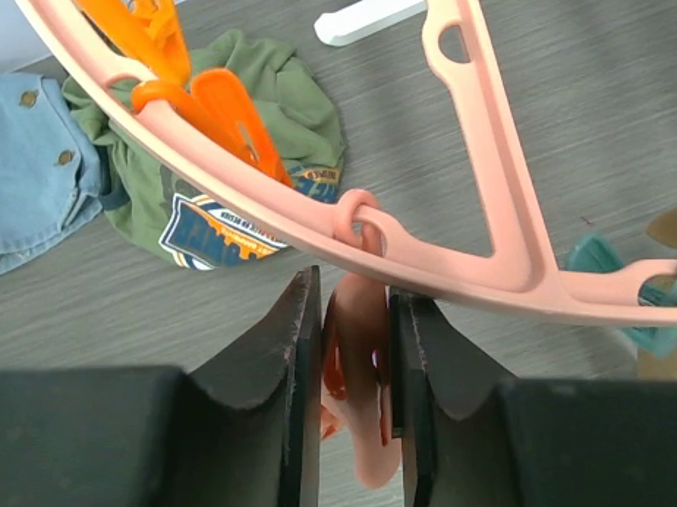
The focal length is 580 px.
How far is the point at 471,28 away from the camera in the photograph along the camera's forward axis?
0.406 feet

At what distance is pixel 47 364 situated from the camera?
0.602 meters

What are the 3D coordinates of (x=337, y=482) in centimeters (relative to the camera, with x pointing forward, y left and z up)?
(49.7, 0.0, -19.4)

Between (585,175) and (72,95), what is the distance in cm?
51.7

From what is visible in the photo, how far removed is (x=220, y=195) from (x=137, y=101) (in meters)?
0.029

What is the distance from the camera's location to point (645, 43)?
50.5 cm

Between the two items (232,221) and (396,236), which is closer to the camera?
(396,236)

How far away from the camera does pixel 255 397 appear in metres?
0.075

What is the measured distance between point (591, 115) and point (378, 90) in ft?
0.671

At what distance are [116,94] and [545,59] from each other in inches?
19.43

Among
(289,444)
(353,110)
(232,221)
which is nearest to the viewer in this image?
(289,444)

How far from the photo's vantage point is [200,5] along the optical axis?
655mm

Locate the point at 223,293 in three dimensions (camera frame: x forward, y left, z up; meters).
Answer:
(0.565, 0.110, -0.038)

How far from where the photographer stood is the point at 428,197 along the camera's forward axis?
53.0 cm

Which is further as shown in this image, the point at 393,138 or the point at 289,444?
the point at 393,138

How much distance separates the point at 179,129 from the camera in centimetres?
12.5

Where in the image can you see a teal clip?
(661, 340)

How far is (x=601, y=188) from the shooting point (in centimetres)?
48.8
